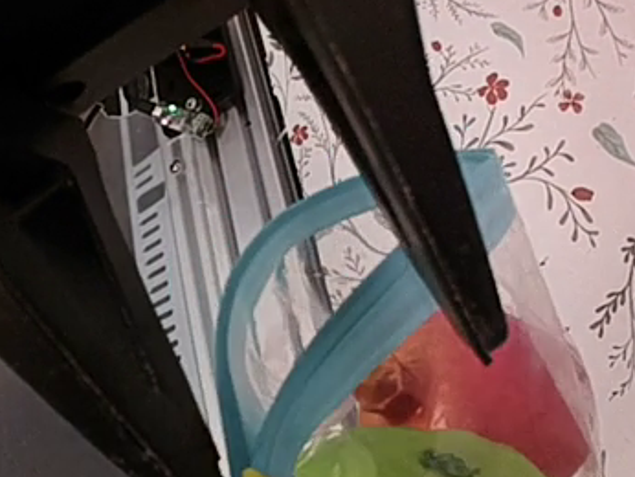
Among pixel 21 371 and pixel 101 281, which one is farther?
pixel 101 281

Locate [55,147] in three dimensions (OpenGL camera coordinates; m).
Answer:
(-0.046, 0.017, -0.103)

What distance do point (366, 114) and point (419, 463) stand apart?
0.073 metres

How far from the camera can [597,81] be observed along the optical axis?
314 millimetres

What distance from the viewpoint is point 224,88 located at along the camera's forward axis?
43.9 centimetres

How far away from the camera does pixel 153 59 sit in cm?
11.9

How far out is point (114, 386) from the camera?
0.241 feet

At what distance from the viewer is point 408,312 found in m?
0.104

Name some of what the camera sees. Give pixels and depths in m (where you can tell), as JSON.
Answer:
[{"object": "blue zipper", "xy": [345, 362], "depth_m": 0.098}, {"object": "red apple", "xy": [474, 389]}, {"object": "clear bag", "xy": [512, 472]}]

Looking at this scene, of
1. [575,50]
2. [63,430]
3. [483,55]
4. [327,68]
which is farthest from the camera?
[63,430]

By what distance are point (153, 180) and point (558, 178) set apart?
28.9cm

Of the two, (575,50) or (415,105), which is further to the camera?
(575,50)

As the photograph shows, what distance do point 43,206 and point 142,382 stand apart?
0.132 ft

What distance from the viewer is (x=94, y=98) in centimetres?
12.0

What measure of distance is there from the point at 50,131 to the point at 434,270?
0.240 feet

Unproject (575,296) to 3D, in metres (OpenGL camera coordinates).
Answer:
(0.127, -0.026, -0.291)

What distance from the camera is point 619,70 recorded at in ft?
1.016

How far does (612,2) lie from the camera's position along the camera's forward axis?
32.2cm
